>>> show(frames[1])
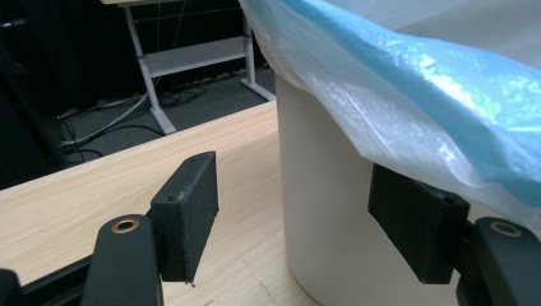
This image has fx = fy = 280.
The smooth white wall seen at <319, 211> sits 0.147m from the camera.
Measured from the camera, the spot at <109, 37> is 1.820m away.
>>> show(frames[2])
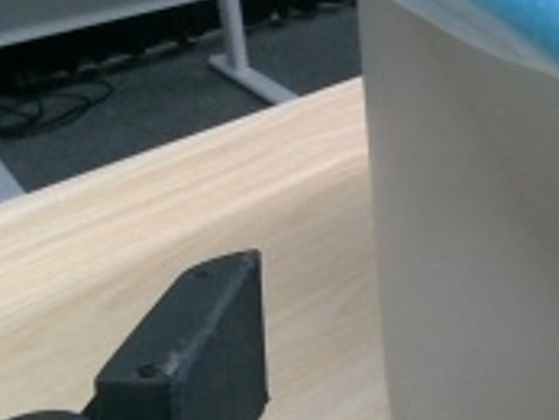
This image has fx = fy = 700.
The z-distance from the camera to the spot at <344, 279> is 0.303m.
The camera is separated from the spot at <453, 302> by 0.155m.
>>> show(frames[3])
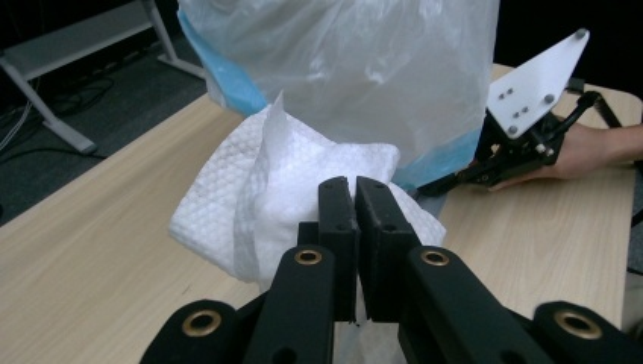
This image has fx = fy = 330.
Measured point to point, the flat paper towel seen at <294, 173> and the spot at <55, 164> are 1.849m apart.
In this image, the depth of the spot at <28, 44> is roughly 1.516m.
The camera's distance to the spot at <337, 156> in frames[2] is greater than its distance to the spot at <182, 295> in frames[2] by 0.303m.
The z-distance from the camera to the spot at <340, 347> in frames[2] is 0.268m.
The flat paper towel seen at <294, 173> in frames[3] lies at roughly 0.145m from the camera.
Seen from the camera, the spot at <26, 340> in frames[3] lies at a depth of 0.301m.
